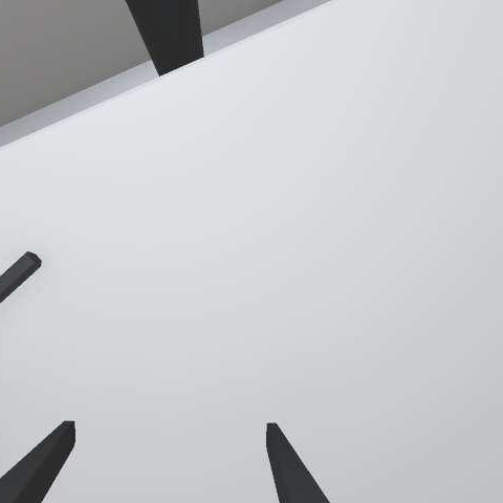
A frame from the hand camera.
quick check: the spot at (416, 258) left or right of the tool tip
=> Right
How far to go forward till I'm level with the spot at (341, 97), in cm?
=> 1.5 cm
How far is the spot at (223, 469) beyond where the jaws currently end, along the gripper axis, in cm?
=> 1.7 cm
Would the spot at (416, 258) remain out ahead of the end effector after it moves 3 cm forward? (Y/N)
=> N
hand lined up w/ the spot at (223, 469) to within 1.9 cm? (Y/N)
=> N
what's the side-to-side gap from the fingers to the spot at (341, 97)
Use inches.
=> Right by 2.3 in
